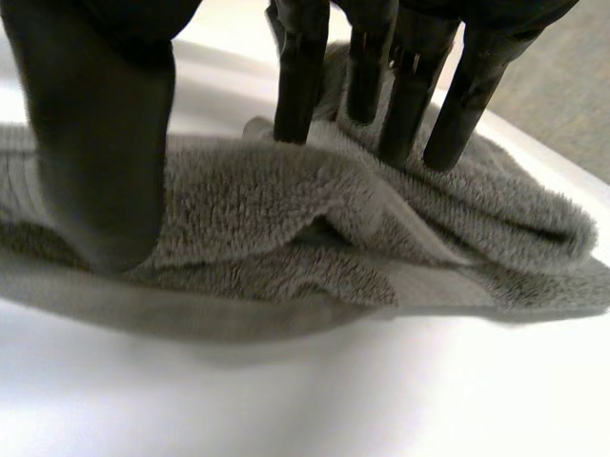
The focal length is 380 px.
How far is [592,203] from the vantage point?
1.776 ft

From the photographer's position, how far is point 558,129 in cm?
70.5

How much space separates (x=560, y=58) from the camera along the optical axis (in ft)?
2.31

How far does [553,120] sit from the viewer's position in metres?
0.71

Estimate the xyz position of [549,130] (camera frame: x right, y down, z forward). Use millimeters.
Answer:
(478, -183, 718)

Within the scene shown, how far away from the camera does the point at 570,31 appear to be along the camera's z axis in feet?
2.26

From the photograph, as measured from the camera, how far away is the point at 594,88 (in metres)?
0.66

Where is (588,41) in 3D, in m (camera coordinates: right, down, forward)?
(0.512, -0.328, 0.664)

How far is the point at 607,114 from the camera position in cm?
63.7

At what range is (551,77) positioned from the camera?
716mm

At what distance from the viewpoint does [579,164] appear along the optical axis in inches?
26.38
